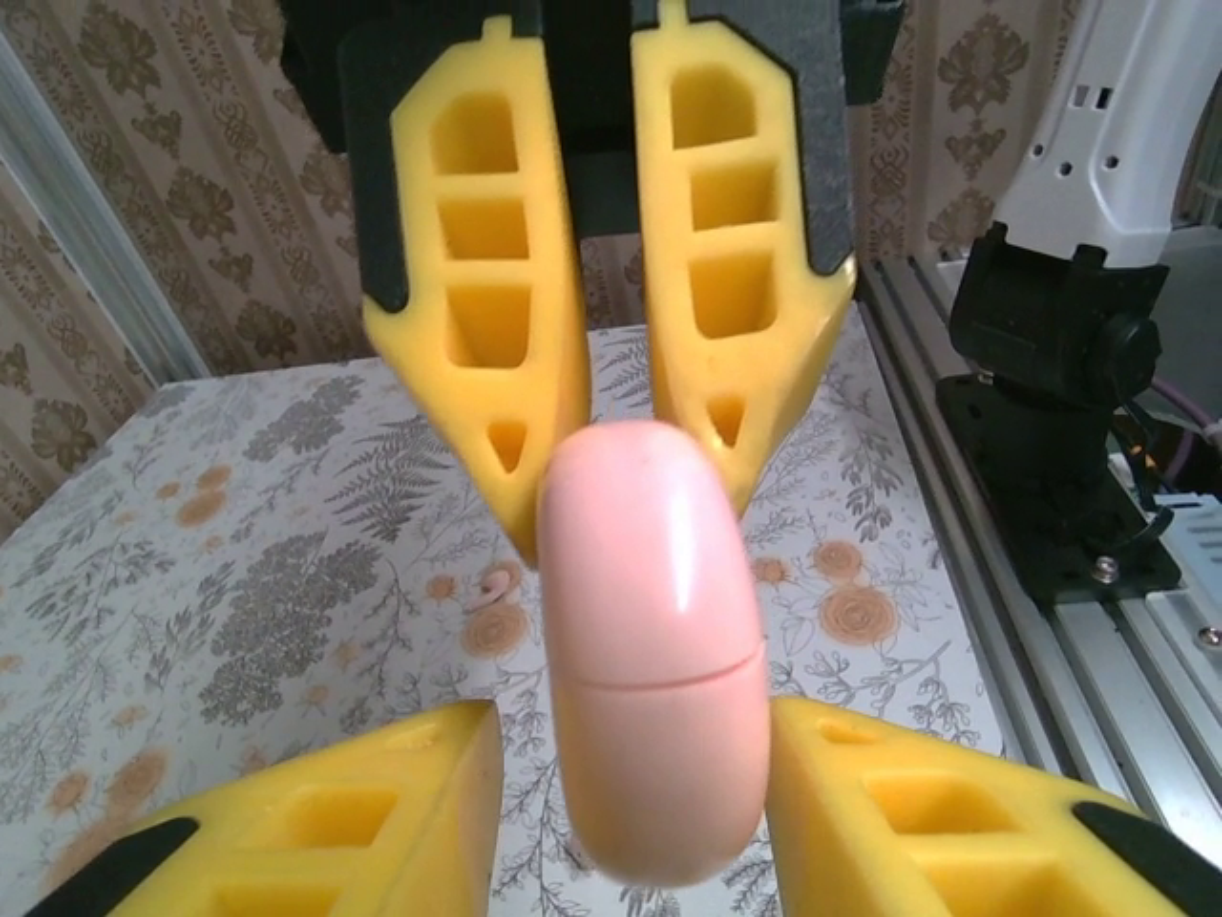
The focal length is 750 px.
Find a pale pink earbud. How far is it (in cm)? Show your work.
Pixel: (652, 612)
Opposite edges: (550, 665), (762, 641)
Apparent span = sqrt((762 - 550)^2 + (665 - 641)^2) = 213 px
True span ≈ 2.1 cm
Depth = focal length * true span / apparent span = 750 * 2.1 / 213 = 7.4 cm
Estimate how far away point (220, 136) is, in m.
0.67
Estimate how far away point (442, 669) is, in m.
0.42
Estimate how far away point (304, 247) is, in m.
0.73
